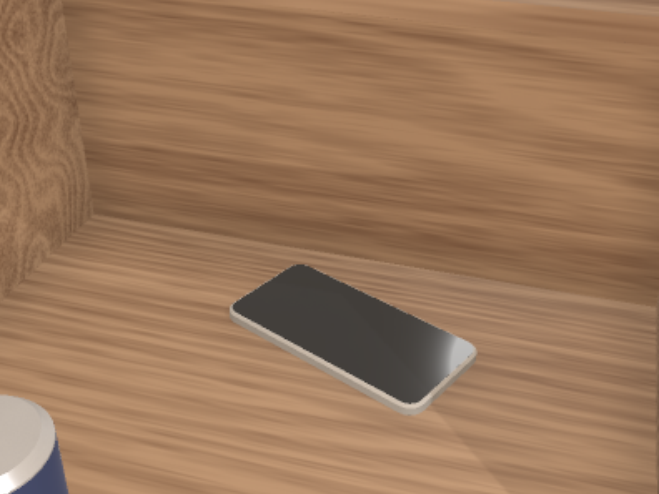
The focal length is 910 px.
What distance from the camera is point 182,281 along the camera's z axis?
0.62 metres

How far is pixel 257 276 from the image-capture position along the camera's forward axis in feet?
2.04

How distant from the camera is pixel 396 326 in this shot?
561mm

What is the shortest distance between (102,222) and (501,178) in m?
0.30

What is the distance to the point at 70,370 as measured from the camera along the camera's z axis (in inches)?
21.37

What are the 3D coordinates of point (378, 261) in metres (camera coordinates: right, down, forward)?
(0.034, 0.010, 0.637)

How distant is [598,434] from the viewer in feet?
1.62

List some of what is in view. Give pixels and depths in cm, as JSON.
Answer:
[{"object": "phone", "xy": [355, 338], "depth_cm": 55.2}]

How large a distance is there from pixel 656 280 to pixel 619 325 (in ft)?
0.13

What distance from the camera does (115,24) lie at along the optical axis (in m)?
0.60

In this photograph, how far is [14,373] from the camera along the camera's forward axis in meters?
0.54

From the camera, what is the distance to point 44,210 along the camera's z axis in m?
0.63

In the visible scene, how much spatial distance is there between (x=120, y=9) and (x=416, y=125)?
208mm

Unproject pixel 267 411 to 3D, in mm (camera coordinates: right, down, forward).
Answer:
(-34, 91, 512)
